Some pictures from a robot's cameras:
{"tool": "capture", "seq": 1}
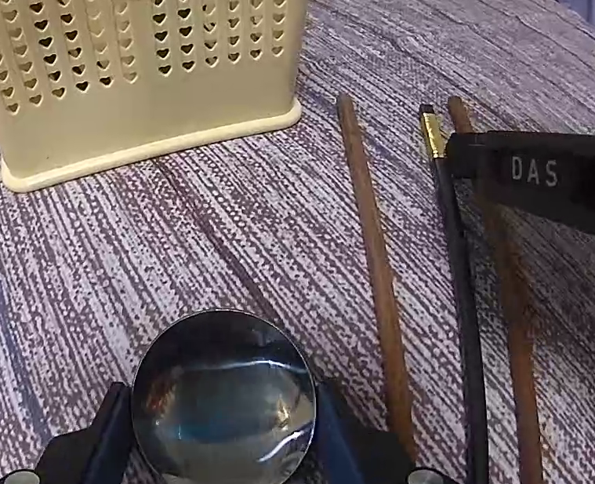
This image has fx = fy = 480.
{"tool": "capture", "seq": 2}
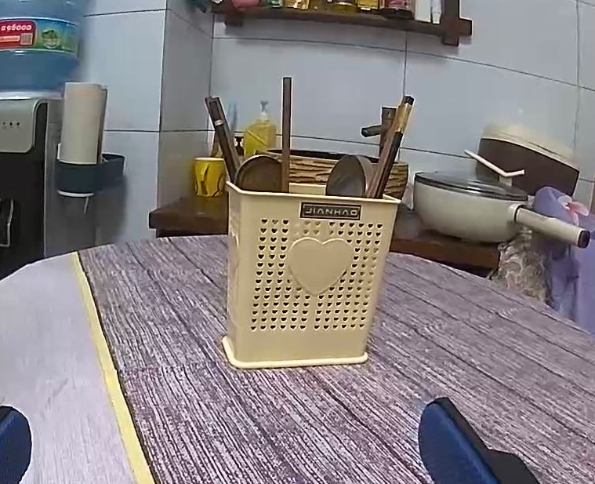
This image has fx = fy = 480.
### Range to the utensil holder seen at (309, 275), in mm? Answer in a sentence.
The utensil holder seen at (309, 275) has a depth from the camera of 401 mm.

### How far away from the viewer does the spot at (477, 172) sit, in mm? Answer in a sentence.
The range from the camera to the spot at (477, 172) is 1348 mm.

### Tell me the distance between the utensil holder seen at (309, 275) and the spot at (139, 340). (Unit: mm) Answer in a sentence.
The vector from the utensil holder seen at (309, 275) to the spot at (139, 340) has a length of 173 mm.

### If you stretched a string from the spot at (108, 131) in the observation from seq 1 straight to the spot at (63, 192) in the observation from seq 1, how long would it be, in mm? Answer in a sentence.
The estimated distance from the spot at (63, 192) in the observation from seq 1 to the spot at (108, 131) in the observation from seq 1 is 30 mm.

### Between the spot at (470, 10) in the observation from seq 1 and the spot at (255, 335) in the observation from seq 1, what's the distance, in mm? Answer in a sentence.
Taking depth into account, the spot at (470, 10) in the observation from seq 1 and the spot at (255, 335) in the observation from seq 1 are 339 mm apart.

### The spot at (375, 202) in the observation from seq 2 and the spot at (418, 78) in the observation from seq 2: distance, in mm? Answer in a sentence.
Between the spot at (375, 202) in the observation from seq 2 and the spot at (418, 78) in the observation from seq 2, the distance is 1117 mm.

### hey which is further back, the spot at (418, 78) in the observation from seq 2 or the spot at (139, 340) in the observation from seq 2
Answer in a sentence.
Of the spot at (418, 78) in the observation from seq 2 and the spot at (139, 340) in the observation from seq 2, the more distant from the viewpoint is the spot at (418, 78) in the observation from seq 2.

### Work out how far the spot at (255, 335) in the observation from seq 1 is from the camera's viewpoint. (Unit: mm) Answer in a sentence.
Relative to the camera, the spot at (255, 335) in the observation from seq 1 sits at a depth of 118 mm.

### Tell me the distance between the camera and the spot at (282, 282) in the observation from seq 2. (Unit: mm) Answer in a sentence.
The distance between the lens and the spot at (282, 282) in the observation from seq 2 is 397 mm.

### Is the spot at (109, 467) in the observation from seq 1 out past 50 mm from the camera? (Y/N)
Y

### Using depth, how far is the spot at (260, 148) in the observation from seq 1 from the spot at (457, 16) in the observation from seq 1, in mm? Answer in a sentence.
The actual distance between the spot at (260, 148) in the observation from seq 1 and the spot at (457, 16) in the observation from seq 1 is close to 229 mm.

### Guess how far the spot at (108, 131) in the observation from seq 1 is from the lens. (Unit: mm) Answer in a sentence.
From the look of it, the spot at (108, 131) in the observation from seq 1 is 171 mm from the camera.

